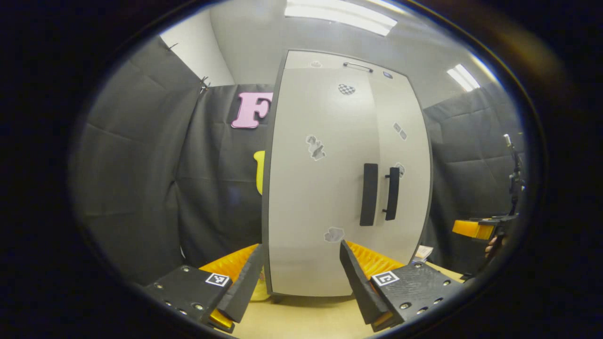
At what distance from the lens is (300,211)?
1.159ft

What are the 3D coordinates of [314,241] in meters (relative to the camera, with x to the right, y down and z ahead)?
(0.035, 0.213, 0.353)

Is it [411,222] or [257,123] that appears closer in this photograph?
[411,222]

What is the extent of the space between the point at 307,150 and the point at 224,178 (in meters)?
0.69

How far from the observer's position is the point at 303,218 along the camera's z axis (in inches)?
13.89

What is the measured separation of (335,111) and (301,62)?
0.27 metres

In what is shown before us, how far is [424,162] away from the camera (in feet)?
1.31

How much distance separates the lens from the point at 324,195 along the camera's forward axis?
363 millimetres

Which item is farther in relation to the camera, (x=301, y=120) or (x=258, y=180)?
(x=258, y=180)

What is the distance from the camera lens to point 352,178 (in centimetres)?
37.0

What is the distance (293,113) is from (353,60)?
15.75 inches

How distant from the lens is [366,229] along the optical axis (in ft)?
1.20

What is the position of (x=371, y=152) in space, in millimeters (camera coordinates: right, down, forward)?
(193, -57, 380)

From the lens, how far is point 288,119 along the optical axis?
1.210 feet

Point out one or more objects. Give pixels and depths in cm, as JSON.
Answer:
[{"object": "pale grey shoe cabinet", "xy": [324, 188], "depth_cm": 36.4}]

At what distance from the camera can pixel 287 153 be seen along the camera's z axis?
14.27 inches

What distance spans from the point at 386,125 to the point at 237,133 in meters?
0.84
